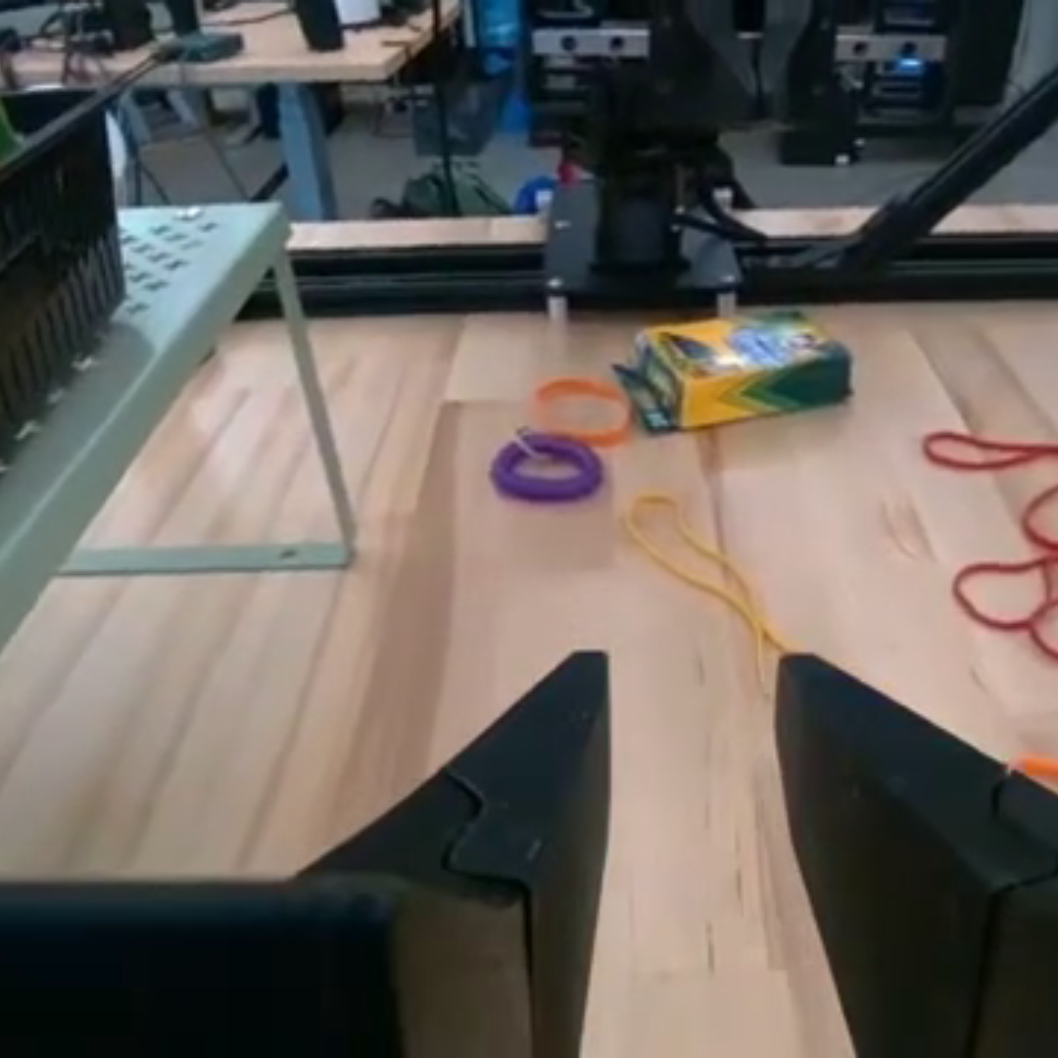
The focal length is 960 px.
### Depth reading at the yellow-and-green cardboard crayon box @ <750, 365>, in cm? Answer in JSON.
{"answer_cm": 50.1}

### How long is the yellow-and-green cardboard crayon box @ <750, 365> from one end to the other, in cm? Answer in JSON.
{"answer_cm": 12.1}

